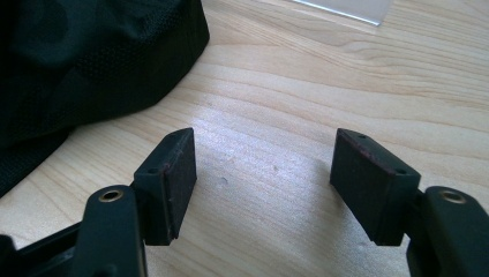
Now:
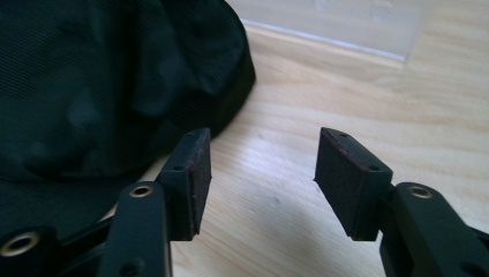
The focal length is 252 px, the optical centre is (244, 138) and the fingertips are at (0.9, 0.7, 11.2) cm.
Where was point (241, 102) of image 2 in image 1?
[189, 64]
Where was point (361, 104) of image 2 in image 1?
[329, 71]
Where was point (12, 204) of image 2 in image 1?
out of view
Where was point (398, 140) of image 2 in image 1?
[369, 111]
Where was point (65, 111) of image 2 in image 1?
out of view
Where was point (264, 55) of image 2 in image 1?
[220, 13]
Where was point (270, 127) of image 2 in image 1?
[222, 94]
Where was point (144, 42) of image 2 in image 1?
out of view
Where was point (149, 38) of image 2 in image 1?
out of view
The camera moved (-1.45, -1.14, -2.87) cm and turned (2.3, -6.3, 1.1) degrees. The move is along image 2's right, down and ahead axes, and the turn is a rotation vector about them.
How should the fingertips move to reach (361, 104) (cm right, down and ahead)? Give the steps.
Same point in image 1: (329, 71)
Lens distortion: small
Corrected for the turn = (329, 71) rotated by (-2.3, 6.3, -1.1) degrees = (359, 77)
Shift in y = 77 − 104 = -27 px
Pixels from centre = 77 − 138 = -61 px
Depth = (focal length × move down − pixels from centre × move ahead) / shift = (252 × (-1.14) − (-61) × (-2.87)) / (-27) = (-287.28 − 175.07) / (-27) = -462.35 / (-27) = 17.1 cm
Right of the camera = (x − centre x) × depth / focal length = (361 − 244) × 17.1 / 252 = 7.9 cm
Down from the camera = (y − centre y) × depth / focal length = (104 − 138) × 17.1 / 252 = -2.3 cm
Offset = (right, down, depth) − fingertips = (7.9, -2.3, 17.1) − (0.9, 0.7, 11.2) = (7.0, -3.0, 5.9) cm
Would closing now pinch that exact spot? no
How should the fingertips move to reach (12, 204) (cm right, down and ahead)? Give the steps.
Same point in image 1: out of view, so can't triangulate
Depth by eye ≈ 14.6 cm
Right of the camera ≈ -13.6 cm
Down from the camera ≈ 3.9 cm
Offset = (right, down, depth) − fingertips = (-13.6, 3.9, 14.6) − (0.9, 0.7, 11.2) = (-14.5, 3.2, 3.4) cm
Would closing now pinch that exact spot? no
